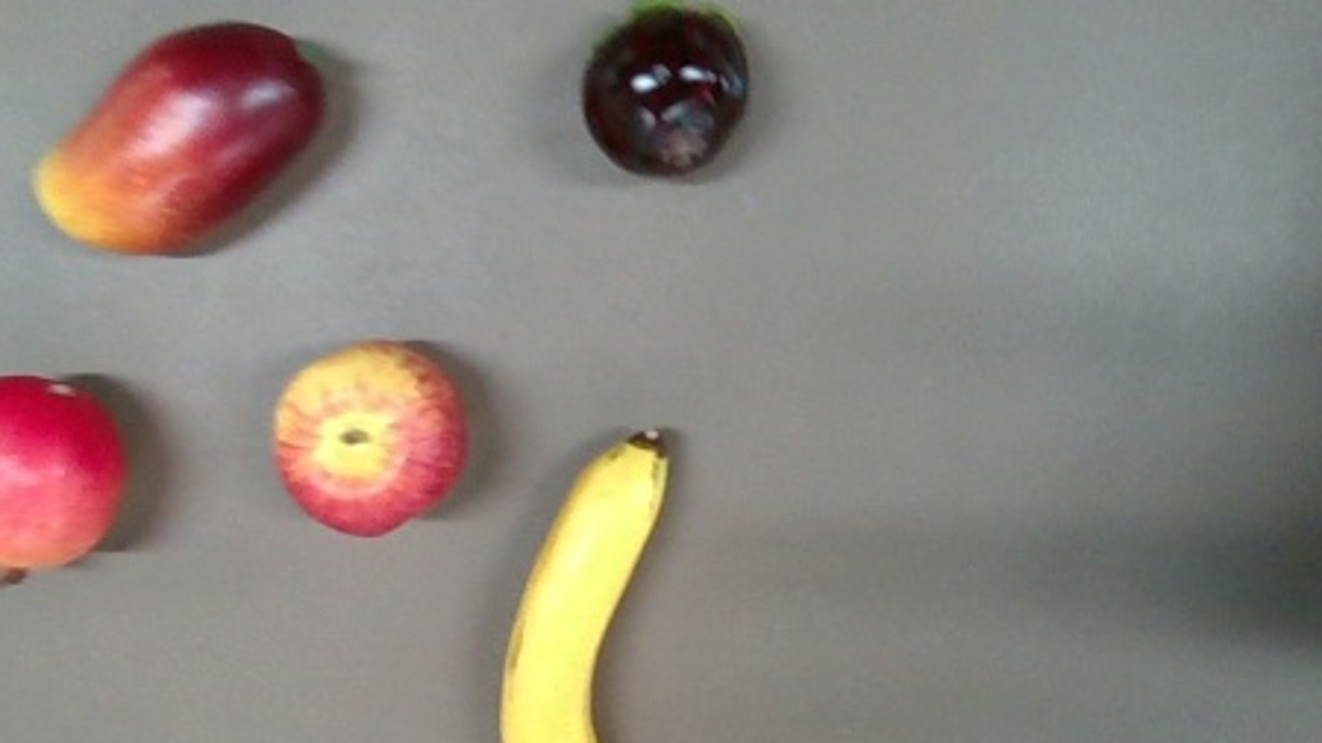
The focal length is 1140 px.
Would a 4cm slot accommodate the apple at (371, 418) widthwise? Return a boolean. False
